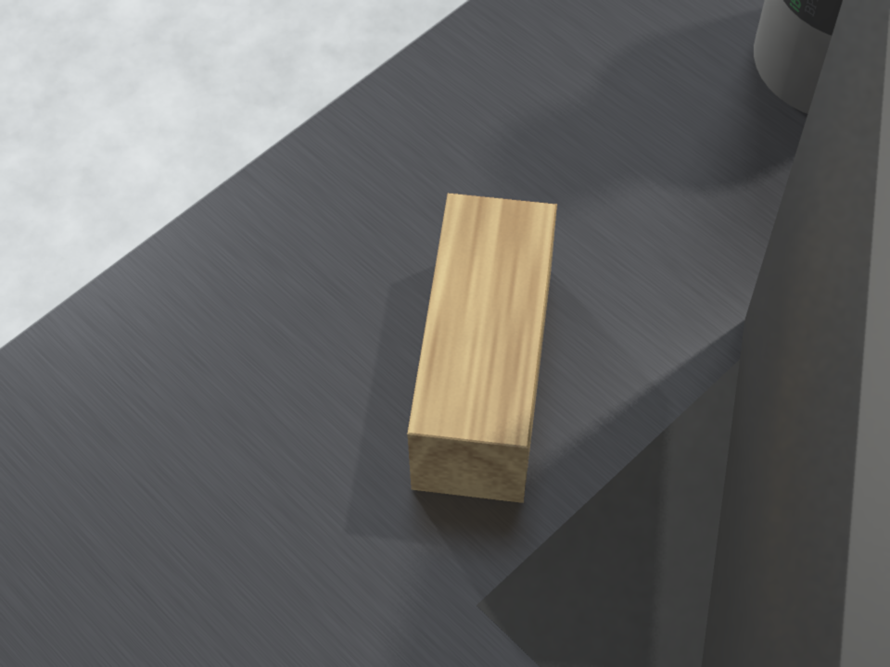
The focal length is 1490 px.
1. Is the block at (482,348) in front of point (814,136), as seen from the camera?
no
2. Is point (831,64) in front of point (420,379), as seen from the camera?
yes
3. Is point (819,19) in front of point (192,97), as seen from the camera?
yes
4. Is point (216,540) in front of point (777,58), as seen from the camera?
yes
